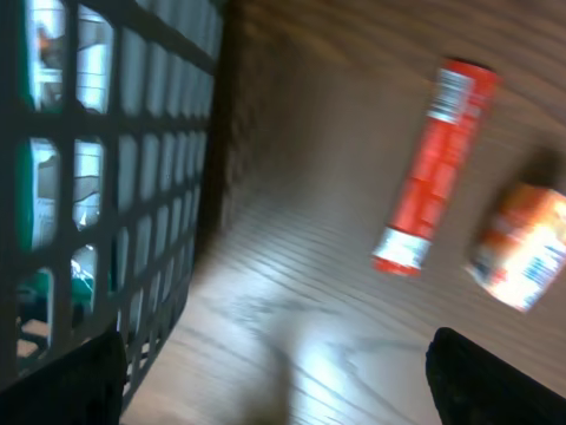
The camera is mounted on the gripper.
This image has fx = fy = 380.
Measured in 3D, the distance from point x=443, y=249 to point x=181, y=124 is 8 inches.
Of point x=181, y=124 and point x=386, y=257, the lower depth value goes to point x=181, y=124.
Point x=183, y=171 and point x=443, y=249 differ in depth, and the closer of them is point x=183, y=171.
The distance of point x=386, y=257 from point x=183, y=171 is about 7 inches.
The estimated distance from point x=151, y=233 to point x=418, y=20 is 9 inches.
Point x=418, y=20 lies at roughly 10 inches from the camera.
